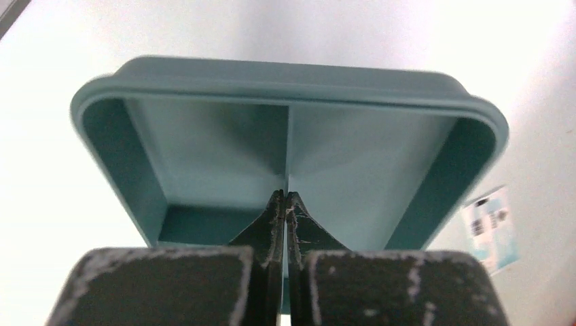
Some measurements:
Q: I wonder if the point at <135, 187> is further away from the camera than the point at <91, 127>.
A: Yes
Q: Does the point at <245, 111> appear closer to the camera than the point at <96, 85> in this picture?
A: No
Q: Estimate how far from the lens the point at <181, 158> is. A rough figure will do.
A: 0.15 m
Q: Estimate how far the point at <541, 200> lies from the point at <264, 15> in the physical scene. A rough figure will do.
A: 0.37 m
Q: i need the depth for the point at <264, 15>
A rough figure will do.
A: 0.24 m
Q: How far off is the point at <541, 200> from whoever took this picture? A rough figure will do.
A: 0.34 m
